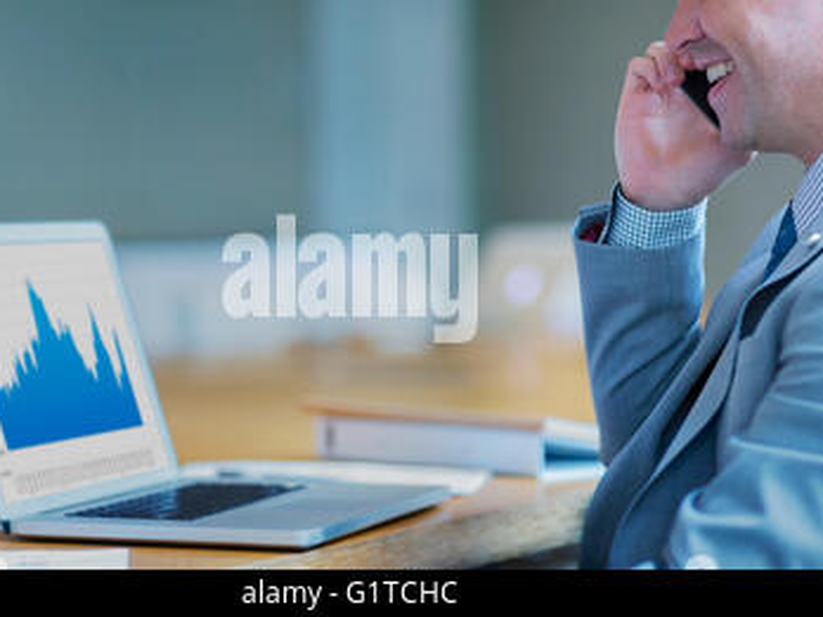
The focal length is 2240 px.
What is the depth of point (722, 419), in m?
1.525
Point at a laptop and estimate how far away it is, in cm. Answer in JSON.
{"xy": [98, 407], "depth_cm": 174.9}
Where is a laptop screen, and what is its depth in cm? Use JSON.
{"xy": [50, 365], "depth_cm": 172.1}
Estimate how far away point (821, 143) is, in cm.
160.4
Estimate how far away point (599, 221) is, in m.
1.829
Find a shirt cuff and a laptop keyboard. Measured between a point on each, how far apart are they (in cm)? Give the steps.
Shirt cuff: at (651, 225), depth ~ 179.8 cm
Laptop keyboard: at (188, 502), depth ~ 168.5 cm
Gap in the image plane ~ 42.0 cm
Depth gap = 179.8 - 168.5 = 11.3 cm
Total distance = sqrt(gap in the image plane**2 + depth gap**2) = sqrt(42.0**2 + 11.3**2) = 43.5 cm
